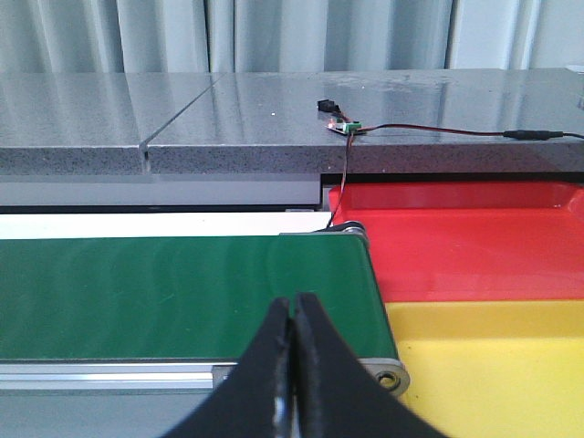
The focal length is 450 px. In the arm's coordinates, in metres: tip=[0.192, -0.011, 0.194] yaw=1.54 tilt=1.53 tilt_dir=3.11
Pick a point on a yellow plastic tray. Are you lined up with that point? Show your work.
Yellow plastic tray: pixel (493, 365)
Going straight down, the gripper lands: below the image
Gap right in the image ≈ 0.150 m
Gap up in the image ≈ 0.180 m
Image right, in the arm's axes = (cos(yaw), sin(yaw)) = (cos(1.54), sin(1.54)) = (0.031, 1.000)
Image up, in the arm's axes = (-sin(yaw), cos(yaw)) = (-1.000, 0.031)
Move = gap right × image right + gap up × image up = 0.150 × (0.031, 1.000) + 0.180 × (-1.000, 0.031) = (-0.175, 0.156) m
New position = tip + move = (0.192, -0.011) + (-0.175, 0.156) = (0.017, 0.145) m
Length of the move = √((-0.175)² + 0.156²) = 0.234 m
Lined up (within 0.02 m)? 0.234 ≥ 0.02, so no
